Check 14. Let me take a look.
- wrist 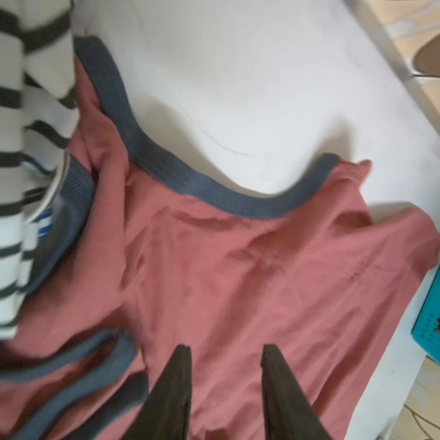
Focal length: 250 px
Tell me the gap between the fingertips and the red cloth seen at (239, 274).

around 137 millimeters

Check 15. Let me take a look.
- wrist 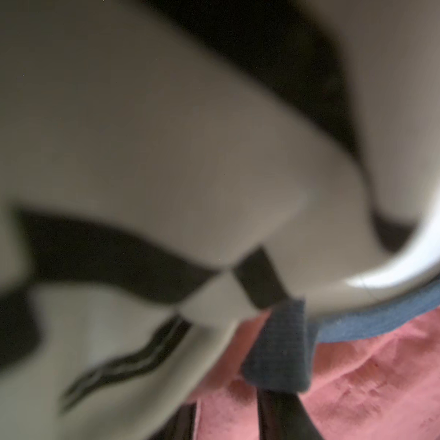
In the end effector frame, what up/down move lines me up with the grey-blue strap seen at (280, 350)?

24 millimeters up

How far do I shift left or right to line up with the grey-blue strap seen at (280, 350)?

16 millimeters right

